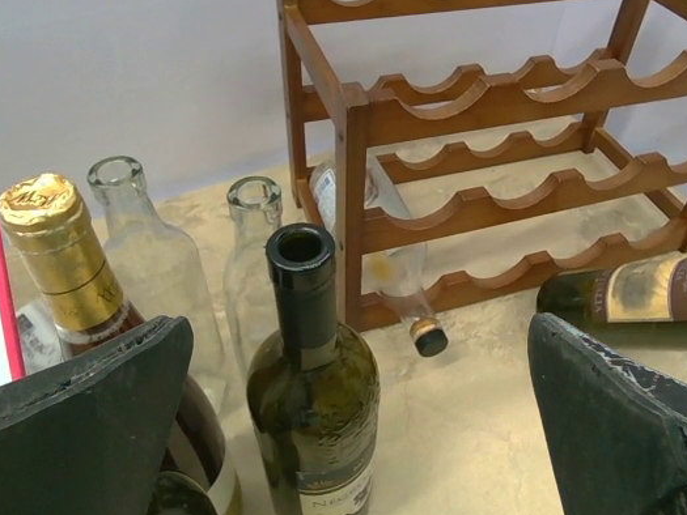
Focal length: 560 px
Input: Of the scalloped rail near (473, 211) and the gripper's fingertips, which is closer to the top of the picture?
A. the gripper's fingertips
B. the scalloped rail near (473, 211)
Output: B. the scalloped rail near (473, 211)
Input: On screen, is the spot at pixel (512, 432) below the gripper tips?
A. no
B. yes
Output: B. yes
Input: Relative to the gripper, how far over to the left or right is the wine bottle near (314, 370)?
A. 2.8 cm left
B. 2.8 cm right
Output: A. 2.8 cm left
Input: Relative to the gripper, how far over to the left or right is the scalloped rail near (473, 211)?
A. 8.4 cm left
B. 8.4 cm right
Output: B. 8.4 cm right
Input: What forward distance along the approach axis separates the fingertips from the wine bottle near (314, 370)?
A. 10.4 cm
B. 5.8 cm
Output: B. 5.8 cm
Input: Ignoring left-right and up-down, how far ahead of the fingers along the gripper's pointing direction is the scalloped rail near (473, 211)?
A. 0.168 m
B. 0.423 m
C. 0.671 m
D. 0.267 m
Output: D. 0.267 m
